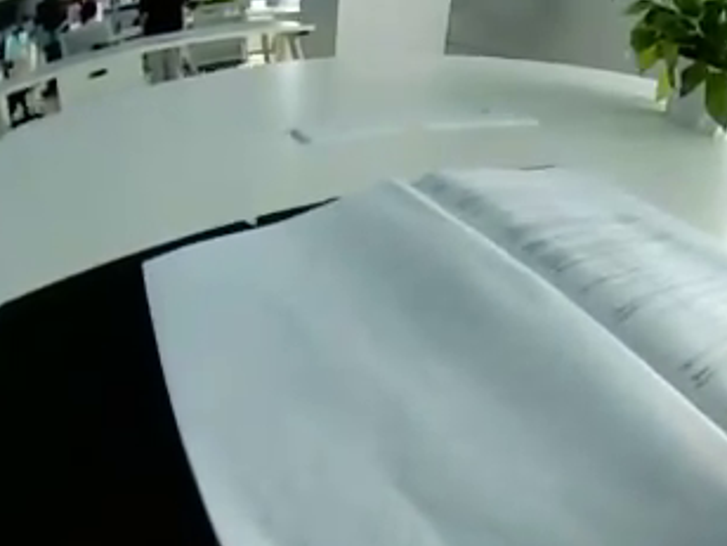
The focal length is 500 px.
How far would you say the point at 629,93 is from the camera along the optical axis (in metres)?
0.942

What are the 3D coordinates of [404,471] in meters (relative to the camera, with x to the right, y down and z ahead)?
(0.013, 0.066, 0.156)

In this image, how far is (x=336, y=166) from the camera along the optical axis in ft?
1.344

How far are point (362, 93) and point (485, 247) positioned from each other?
0.479m

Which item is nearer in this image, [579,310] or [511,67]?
[579,310]

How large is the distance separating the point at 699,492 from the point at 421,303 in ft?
0.487

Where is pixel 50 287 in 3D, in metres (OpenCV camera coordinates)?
(-0.200, -0.002, 0.272)

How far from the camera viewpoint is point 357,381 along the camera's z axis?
194 millimetres

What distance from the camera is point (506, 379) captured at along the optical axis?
0.621 ft

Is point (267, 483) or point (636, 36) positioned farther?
point (636, 36)

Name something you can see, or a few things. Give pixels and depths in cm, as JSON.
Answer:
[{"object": "potted plant", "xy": [718, 34], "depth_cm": 60.4}]

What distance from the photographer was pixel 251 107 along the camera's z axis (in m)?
0.618

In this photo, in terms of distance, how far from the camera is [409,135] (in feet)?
1.601

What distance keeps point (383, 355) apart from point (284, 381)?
4.3cm

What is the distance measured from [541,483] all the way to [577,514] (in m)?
0.017

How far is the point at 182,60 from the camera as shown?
3666mm

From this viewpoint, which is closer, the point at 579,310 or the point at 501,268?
the point at 579,310

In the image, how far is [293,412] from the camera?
0.181 metres
